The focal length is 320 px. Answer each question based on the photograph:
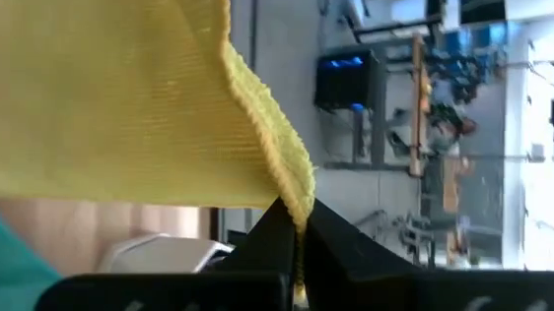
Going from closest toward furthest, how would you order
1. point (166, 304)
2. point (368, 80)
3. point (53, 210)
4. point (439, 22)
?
1. point (166, 304)
2. point (53, 210)
3. point (368, 80)
4. point (439, 22)

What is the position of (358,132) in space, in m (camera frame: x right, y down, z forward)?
(0.835, -0.241, 3.338)

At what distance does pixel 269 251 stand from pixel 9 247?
30.8 centimetres

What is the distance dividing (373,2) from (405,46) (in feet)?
2.667

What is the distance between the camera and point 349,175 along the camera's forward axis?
11.883ft

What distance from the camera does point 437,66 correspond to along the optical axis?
11.622 feet

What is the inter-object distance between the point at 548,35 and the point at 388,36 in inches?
71.16

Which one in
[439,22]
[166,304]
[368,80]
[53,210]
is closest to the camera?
[166,304]

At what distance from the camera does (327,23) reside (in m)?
3.150

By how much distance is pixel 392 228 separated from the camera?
4254mm

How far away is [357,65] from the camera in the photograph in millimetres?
2942

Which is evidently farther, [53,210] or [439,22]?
[439,22]

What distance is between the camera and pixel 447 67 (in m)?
3.551

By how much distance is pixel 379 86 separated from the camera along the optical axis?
3012mm

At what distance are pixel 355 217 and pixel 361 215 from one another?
16.6 centimetres

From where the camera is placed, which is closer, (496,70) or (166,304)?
(166,304)

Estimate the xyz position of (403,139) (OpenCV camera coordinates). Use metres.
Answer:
(1.352, -0.176, 3.475)

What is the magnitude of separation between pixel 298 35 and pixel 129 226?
8.715 ft

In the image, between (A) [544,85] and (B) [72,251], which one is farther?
(A) [544,85]

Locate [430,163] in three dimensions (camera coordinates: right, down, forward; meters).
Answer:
(1.910, 0.103, 4.062)

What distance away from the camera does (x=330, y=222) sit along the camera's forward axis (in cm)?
8.1

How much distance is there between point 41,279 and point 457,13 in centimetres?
406.3

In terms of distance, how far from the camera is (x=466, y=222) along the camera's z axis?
13.010ft
